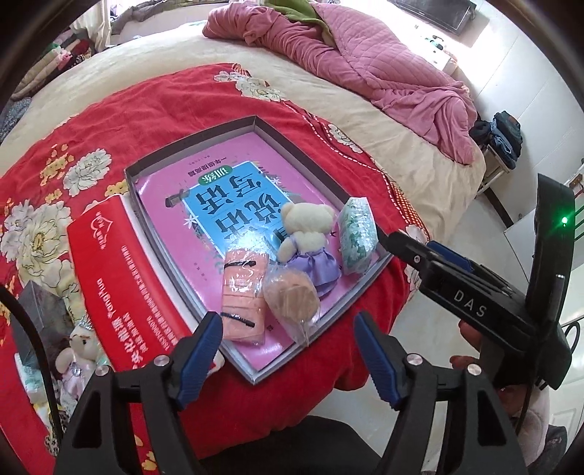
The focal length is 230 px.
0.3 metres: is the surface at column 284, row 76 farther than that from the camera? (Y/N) Y
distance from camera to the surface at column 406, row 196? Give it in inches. 13.4 inches
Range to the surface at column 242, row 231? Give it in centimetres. 25.3 centimetres
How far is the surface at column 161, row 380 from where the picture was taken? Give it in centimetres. 6.2 centimetres
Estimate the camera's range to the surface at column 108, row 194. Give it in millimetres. 234 millimetres
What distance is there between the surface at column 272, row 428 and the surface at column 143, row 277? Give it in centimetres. 21.3 centimetres
